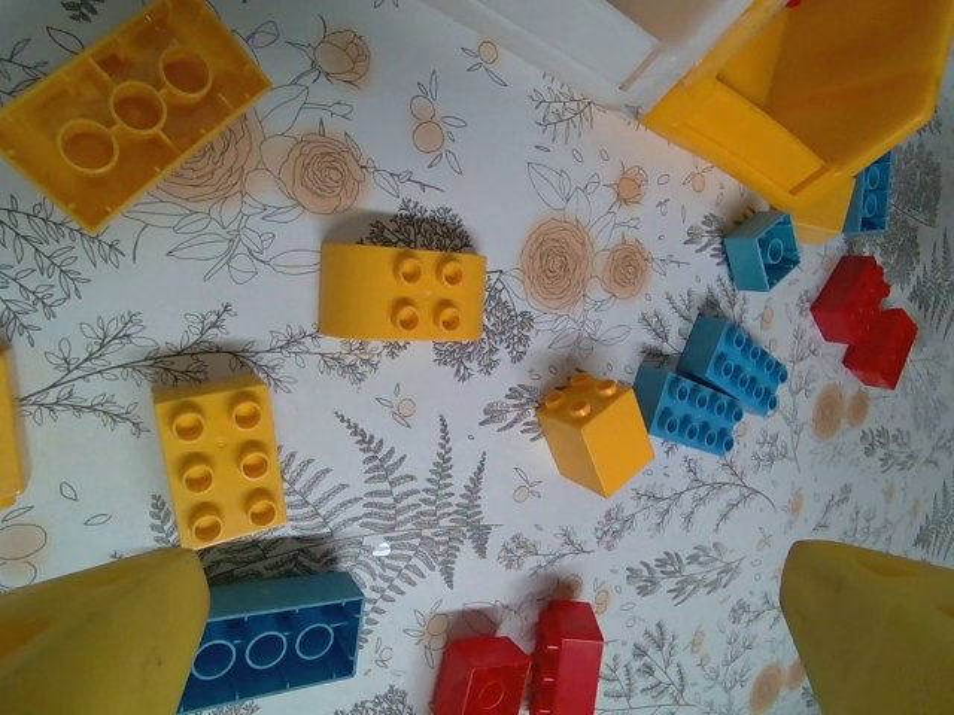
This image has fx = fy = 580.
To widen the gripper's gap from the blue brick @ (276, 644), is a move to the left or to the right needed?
Right
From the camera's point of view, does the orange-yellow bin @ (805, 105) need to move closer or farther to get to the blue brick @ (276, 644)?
Closer
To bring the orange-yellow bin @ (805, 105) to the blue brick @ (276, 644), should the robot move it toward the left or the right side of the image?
Left
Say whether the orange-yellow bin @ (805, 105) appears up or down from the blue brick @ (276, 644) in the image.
Up
